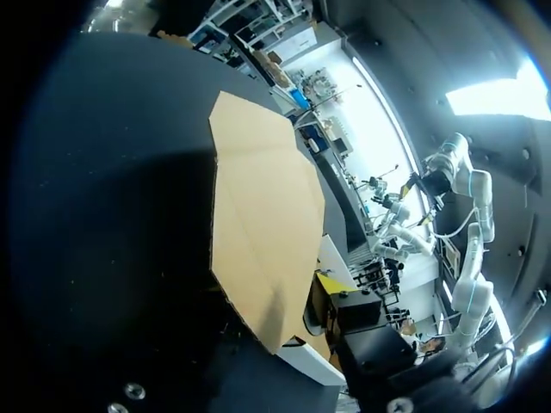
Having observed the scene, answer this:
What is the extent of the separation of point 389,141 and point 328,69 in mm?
2521

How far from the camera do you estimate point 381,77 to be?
3.000 meters

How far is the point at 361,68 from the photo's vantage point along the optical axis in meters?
3.207

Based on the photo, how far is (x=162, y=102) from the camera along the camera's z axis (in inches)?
5.72

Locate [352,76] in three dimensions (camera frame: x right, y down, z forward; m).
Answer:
(1.819, -3.588, 3.499)

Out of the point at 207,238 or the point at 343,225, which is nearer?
the point at 207,238

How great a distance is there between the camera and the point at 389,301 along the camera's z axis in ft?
15.168

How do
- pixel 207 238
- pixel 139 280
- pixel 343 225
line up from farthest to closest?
pixel 343 225 > pixel 207 238 > pixel 139 280

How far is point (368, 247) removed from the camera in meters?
1.884

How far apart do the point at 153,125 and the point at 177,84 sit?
0.110m

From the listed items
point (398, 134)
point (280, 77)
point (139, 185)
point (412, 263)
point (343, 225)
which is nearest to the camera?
point (139, 185)

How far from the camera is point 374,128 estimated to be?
3.826 metres

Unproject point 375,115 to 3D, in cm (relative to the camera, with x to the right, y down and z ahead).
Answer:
(235.4, -247.0, 369.9)

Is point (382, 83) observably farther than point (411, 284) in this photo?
No

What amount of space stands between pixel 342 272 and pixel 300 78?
15.957 ft

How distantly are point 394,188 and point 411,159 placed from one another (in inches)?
37.27

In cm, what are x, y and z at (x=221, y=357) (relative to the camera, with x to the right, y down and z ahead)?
(-4.6, 10.9, 9.8)

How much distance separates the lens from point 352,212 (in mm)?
1221

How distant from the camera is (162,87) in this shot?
0.149 meters

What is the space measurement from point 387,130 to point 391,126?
146 millimetres

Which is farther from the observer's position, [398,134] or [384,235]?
[398,134]

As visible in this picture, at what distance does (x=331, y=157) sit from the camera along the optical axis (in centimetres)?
154.2

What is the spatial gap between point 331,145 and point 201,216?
443.9 centimetres
